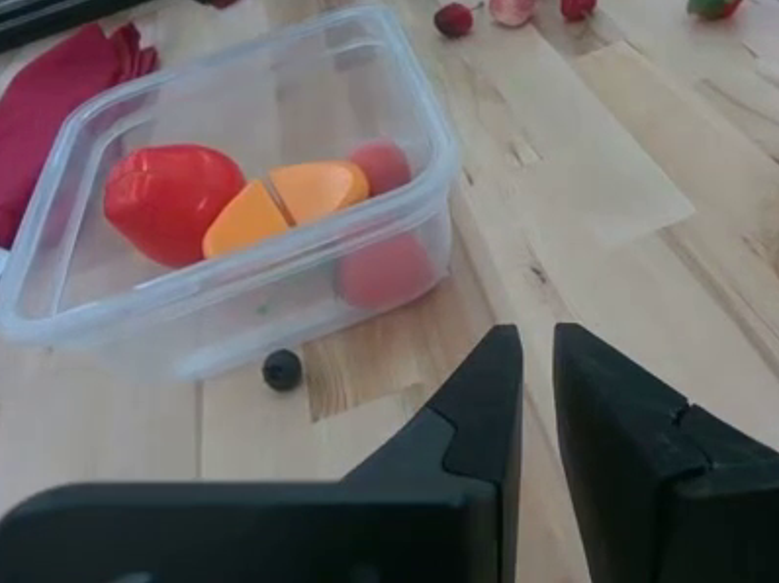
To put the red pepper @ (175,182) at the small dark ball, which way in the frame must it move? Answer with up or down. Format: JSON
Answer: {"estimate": "down"}
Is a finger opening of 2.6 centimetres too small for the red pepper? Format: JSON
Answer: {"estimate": true}
